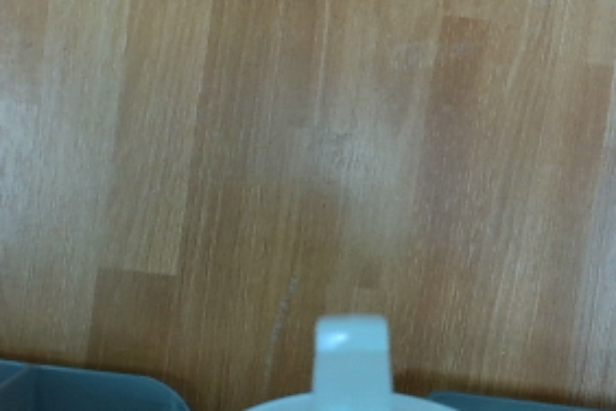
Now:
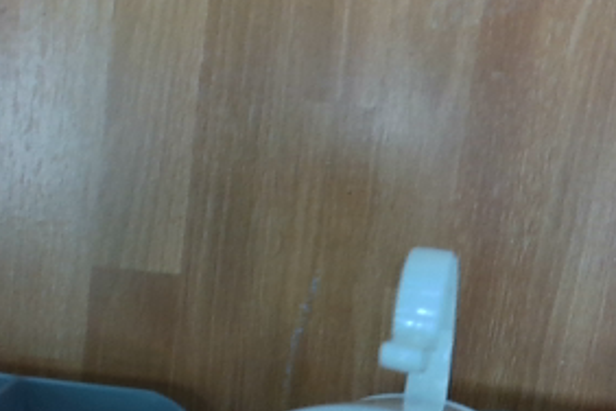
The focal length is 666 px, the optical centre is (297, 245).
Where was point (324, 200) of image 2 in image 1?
[302, 211]
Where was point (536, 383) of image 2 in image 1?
[481, 371]
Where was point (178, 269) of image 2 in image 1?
[174, 271]
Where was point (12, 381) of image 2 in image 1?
[24, 368]
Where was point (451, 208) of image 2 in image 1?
[409, 220]
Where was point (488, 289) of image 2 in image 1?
[441, 289]
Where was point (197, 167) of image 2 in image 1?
[193, 182]
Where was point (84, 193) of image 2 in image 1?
[93, 203]
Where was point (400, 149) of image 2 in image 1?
[367, 169]
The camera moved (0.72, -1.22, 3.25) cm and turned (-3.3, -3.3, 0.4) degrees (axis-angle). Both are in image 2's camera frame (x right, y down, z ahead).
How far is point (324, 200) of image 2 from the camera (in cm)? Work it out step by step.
In image 1: (302, 211)
Lens distortion: small
With the camera's turn undone = (302, 211) rotated by (3.3, 3.3, -0.4) degrees = (340, 172)
Disparity in y = 172 - 200 = -28 px
Pixels from centre = 172 - 245 = -73 px
Depth = (focal length * move down - pixels from centre * move ahead) / disparity = (666 * (-1.22) - (-73) * 3.25) / (-28) = (-812.52 - (-237.25)) / (-28) = -575.27 / (-28) = 20.5 cm
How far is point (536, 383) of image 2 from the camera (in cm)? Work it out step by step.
In image 1: (481, 371)
Lens distortion: small
With the camera's turn undone = (481, 371) rotated by (3.3, 3.3, -0.4) degrees = (522, 332)
Disparity in y = 332 - 383 = -51 px
Pixels from centre = 332 - 245 = 87 px
Depth = (focal length * move down - pixels from centre * move ahead) / disparity = (666 * (-1.22) - 87 * 3.25) / (-51) = (-812.52 - 282.75) / (-51) = -1095.27 / (-51) = 21.5 cm
